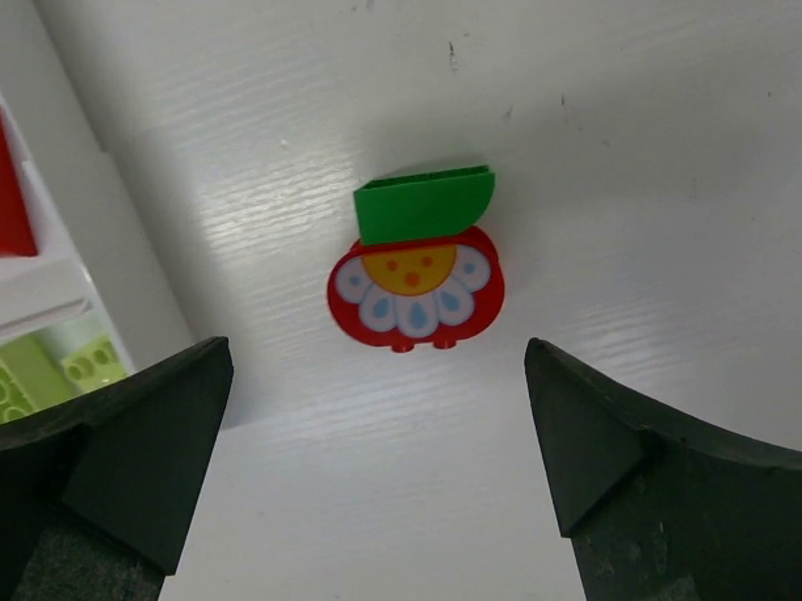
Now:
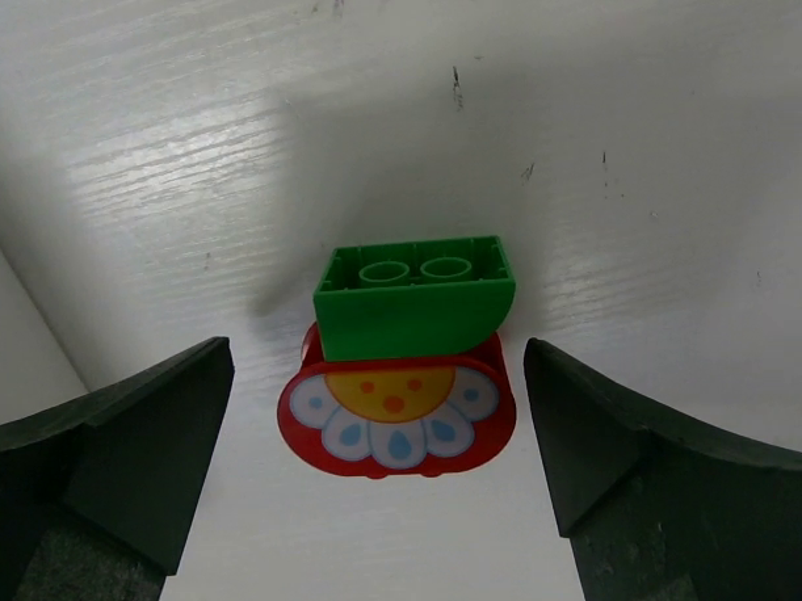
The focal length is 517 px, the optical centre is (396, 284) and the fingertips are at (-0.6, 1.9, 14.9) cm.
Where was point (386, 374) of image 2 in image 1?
[405, 254]
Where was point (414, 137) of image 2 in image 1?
[423, 92]
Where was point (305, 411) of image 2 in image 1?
[347, 288]
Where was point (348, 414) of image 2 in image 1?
[378, 289]
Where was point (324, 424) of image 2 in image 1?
[361, 299]
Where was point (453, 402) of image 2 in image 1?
[456, 275]
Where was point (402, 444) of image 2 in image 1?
[419, 314]
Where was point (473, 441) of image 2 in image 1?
[473, 309]
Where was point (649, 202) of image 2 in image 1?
[600, 132]
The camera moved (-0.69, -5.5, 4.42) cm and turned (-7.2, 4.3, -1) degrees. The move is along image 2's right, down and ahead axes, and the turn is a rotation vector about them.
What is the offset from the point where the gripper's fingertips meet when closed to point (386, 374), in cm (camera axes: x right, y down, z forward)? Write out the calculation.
Match in image 1: (405, 254)
Lens distortion: small
Corrected for the turn = (405, 254) rotated by (7.2, -4.3, 1) degrees = (367, 188)
Disparity in y = 188 - 374 = -186 px
Pixels from centre = 188 - 284 = -96 px
Depth = (focal length * move down - pixels from centre * move ahead) / disparity = (517 * (-5.5) - (-96) * 4.42) / (-186) = (-2843.5 - (-424.32)) / (-186) = -2419.18 / (-186) = 13.0 cm
Right of the camera = (x - centre x) * depth / focal length = (386 - 396) * 13.0 / 517 = -0.3 cm
Down from the camera = (y - centre y) * depth / focal length = (374 - 284) * 13.0 / 517 = 2.3 cm
From the fingertips = (right, down, depth) - fingertips = (-0.3, 2.3, 13.0) - (-0.6, 1.9, 14.9) = (0.3, 0.4, -1.9) cm
If I closed now, would that point be between the fingertips? maybe
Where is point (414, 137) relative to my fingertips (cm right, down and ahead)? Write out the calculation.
Match in image 1: (423, 92)
Lens distortion: small
Corrected for the turn = (423, 92) rotated by (7.2, -4.3, 1) degrees = (389, 15)
Disparity in y = 15 - 137 = -122 px
Pixels from centre = 15 - 284 = -269 px
Depth = (focal length * move down - pixels from centre * move ahead) / disparity = (517 * (-5.5) - (-269) * 4.42) / (-122) = (-2843.5 - (-1188.98)) / (-122) = -1654.52 / (-122) = 13.6 cm
Right of the camera = (x - centre x) * depth / focal length = (414 - 396) * 13.6 / 517 = 0.5 cm
Down from the camera = (y - centre y) * depth / focal length = (137 - 284) * 13.6 / 517 = -3.9 cm
From the fingertips = (right, down, depth) - fingertips = (0.5, -3.9, 13.6) - (-0.6, 1.9, 14.9) = (1.1, -5.8, -1.3) cm
If I closed now, would that point be between the fingertips? no
